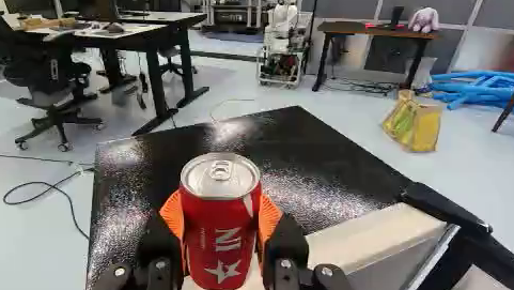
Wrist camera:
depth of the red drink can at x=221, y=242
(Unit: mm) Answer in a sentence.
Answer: The camera is separated from the red drink can at x=221, y=242 by 175 mm.
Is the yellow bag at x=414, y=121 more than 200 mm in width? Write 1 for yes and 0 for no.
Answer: 1
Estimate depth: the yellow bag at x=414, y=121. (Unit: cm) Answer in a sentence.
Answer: The range from the camera to the yellow bag at x=414, y=121 is 183.6 cm.
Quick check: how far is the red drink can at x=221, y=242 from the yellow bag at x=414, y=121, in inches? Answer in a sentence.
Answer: Taking depth into account, the red drink can at x=221, y=242 and the yellow bag at x=414, y=121 are 86.5 in apart.
